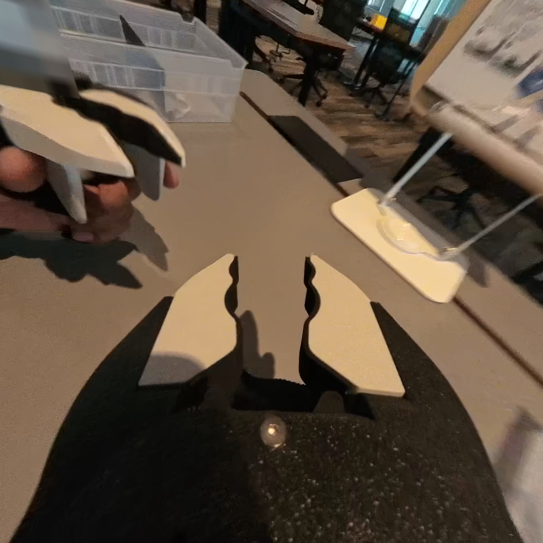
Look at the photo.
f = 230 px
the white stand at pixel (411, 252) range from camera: 37.1 cm.
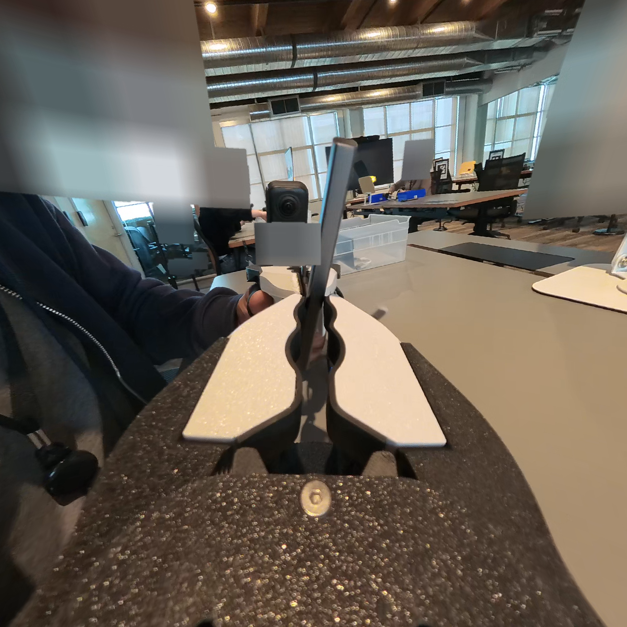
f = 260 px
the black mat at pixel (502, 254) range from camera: 56.5 cm.
